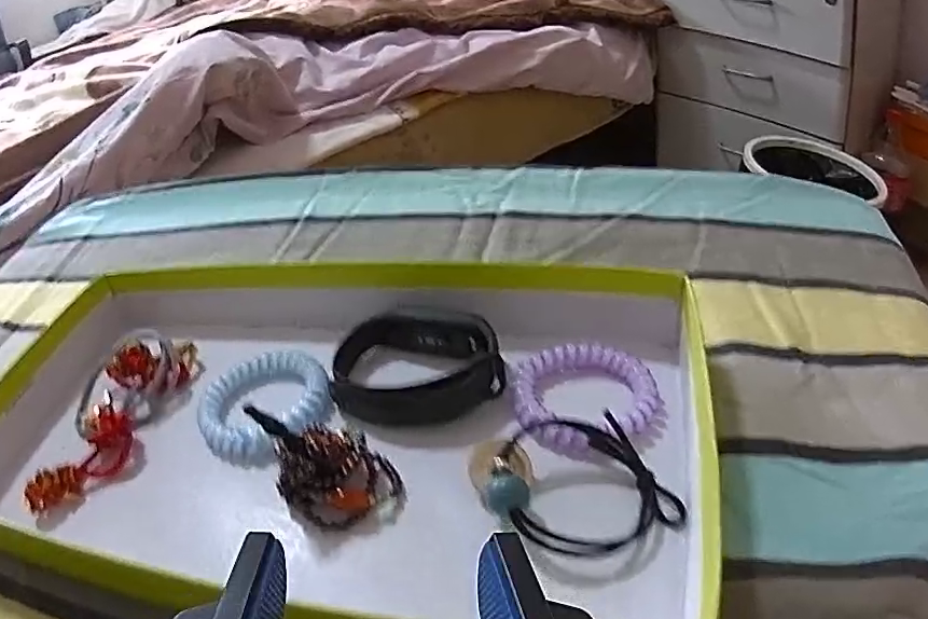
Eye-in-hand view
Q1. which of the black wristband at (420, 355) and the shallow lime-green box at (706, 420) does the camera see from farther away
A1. black wristband

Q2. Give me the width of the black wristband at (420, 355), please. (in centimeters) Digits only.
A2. 6.8

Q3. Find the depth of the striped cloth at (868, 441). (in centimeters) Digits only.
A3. 19.0

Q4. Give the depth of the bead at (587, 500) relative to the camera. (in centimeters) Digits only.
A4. 20.2

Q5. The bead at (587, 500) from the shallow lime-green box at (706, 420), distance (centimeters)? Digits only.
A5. 4.6

